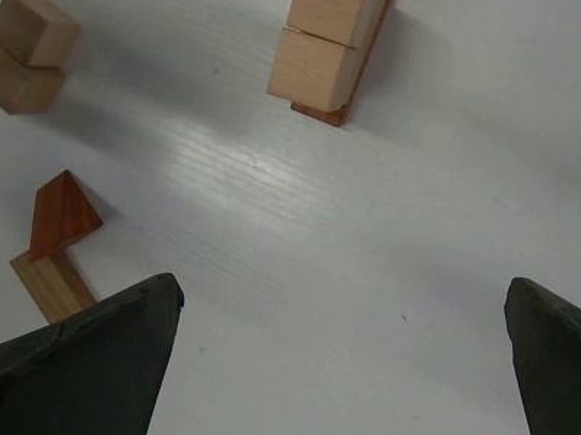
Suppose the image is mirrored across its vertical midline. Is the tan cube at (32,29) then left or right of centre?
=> right
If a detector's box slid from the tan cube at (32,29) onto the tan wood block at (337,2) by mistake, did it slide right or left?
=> right
